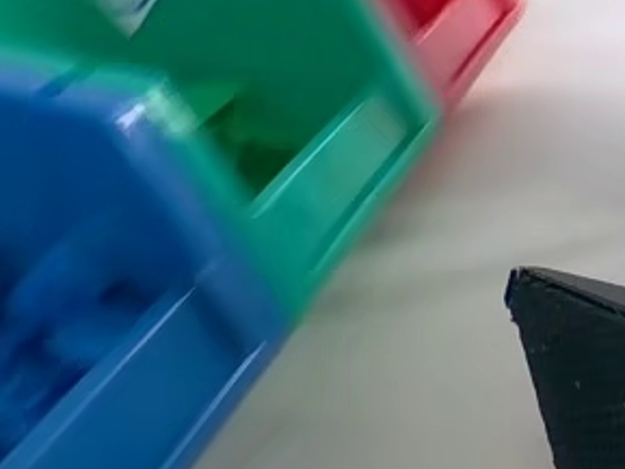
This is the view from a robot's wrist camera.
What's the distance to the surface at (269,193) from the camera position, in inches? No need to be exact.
It's roughly 8 in from the lens.
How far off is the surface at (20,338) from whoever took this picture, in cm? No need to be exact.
Depth: 20 cm.
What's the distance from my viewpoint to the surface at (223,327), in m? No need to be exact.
About 0.19 m from the camera.
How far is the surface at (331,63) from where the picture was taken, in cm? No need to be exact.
I'd say 29 cm.
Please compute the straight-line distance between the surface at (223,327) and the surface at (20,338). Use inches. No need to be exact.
Roughly 2 in in a straight line.
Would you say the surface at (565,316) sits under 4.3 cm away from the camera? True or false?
false
